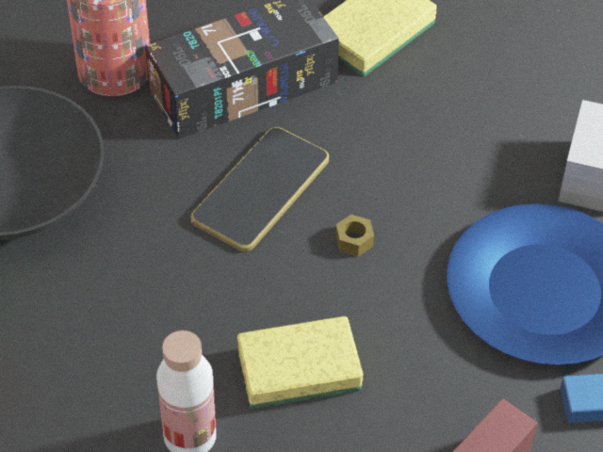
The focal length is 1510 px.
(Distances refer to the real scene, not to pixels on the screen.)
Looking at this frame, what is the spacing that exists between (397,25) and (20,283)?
47.4 cm

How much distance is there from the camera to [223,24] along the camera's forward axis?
150.1 centimetres

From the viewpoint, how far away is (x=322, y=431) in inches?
50.65

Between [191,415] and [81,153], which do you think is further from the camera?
[81,153]

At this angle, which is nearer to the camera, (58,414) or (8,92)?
(58,414)

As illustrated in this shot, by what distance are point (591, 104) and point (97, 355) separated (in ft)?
1.719

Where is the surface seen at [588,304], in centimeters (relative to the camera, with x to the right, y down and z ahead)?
(25.9, 7.1, 136.8)

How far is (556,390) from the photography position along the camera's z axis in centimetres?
131.5

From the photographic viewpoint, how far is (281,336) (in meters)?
1.317

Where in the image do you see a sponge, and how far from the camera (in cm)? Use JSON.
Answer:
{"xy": [377, 29], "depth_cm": 155.4}

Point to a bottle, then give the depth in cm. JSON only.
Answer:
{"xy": [186, 395], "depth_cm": 119.5}

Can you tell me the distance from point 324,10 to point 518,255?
0.373m

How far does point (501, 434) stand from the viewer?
1.231m

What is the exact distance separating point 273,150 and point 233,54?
0.102 metres

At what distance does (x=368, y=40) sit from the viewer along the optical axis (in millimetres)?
1545

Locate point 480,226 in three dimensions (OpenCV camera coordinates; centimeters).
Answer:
(16.6, 0.0, 140.9)

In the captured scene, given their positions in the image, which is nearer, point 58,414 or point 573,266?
point 58,414

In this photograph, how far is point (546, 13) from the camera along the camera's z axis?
1609 mm

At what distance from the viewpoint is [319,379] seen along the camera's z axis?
4.232ft
